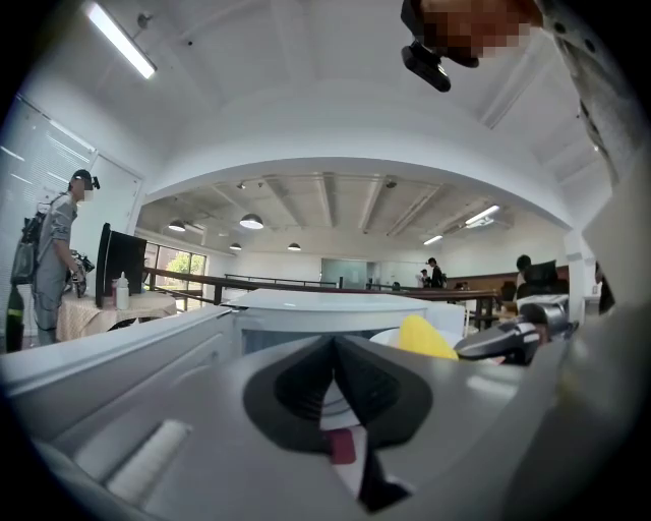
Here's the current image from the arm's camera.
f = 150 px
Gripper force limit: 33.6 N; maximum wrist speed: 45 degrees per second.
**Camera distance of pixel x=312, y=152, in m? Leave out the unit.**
1.25

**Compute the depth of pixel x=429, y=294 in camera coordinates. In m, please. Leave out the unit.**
1.06

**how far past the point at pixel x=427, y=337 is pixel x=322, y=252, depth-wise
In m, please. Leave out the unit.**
5.12

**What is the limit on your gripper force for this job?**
My gripper force is limited to 33.6 N.

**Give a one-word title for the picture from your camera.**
Workspace

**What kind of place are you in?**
A large indoor room with white walls

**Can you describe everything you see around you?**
Dark gripper jaws are in front of me, with a white and dark red item between them and a bright yellow object off to the right. On the left, a person in a cap and grey clothes stands by a cloth-covered table with a black screen and a white bottle. Further back is a bright white room with ceiling lights, windows and a few more people.

